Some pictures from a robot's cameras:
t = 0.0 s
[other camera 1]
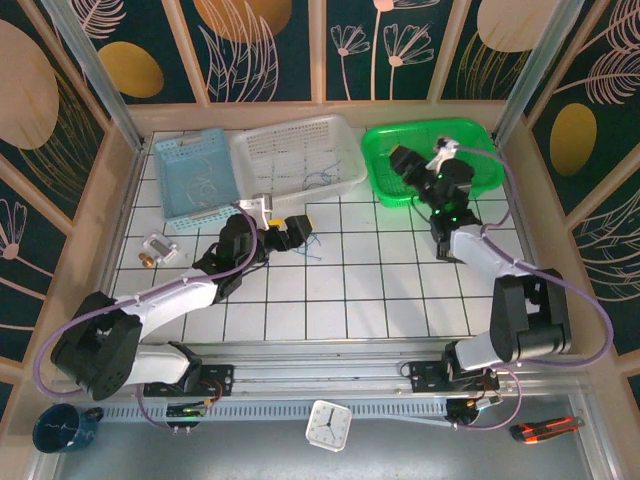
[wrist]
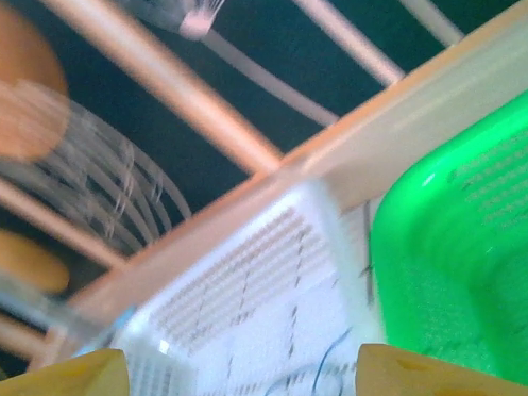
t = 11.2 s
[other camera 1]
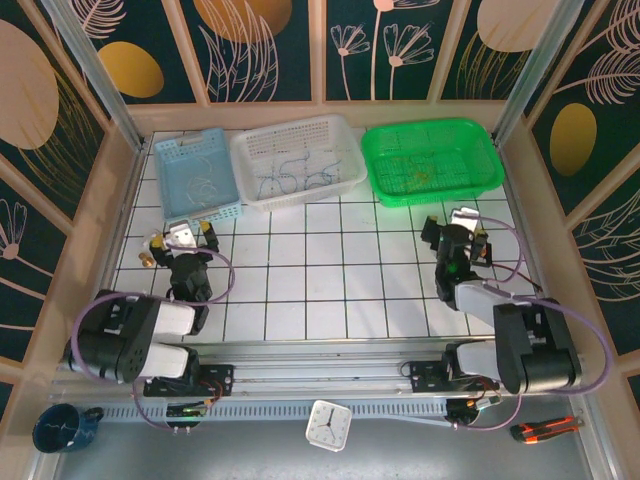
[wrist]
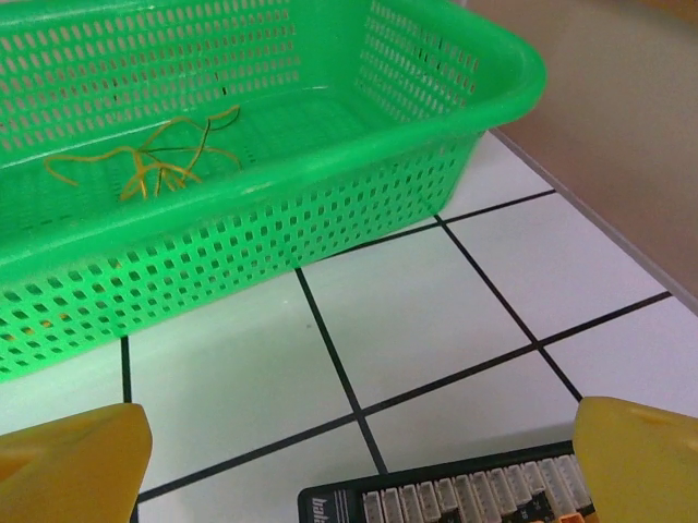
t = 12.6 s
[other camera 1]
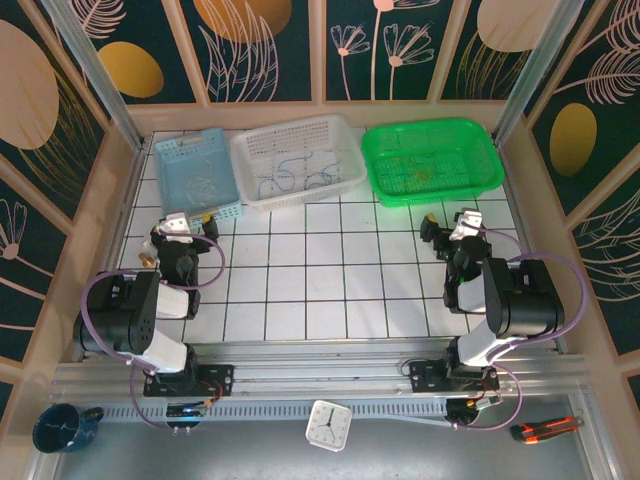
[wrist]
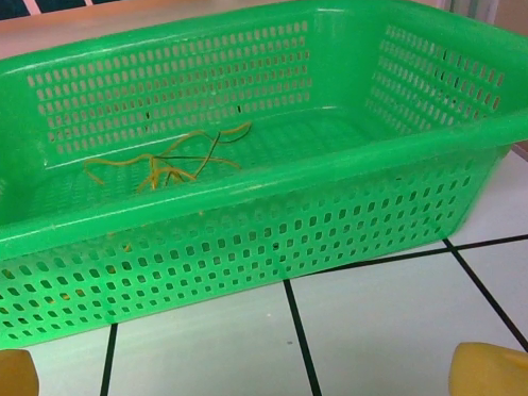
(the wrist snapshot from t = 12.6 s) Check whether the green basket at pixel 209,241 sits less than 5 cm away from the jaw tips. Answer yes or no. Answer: No.
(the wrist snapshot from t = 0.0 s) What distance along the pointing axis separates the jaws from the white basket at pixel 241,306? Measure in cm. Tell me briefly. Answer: 34.9 cm along the approach axis.
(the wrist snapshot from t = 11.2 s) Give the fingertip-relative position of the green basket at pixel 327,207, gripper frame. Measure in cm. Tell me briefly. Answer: 1.3 cm to the left, 0.4 cm up and 13.2 cm forward from the fingertips.
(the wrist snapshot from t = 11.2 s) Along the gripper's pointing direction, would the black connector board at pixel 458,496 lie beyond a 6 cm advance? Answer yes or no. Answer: No.
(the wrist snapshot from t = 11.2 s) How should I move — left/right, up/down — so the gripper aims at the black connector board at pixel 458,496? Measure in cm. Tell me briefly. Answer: Approximately 3.9 cm to the right and 7.5 cm down.
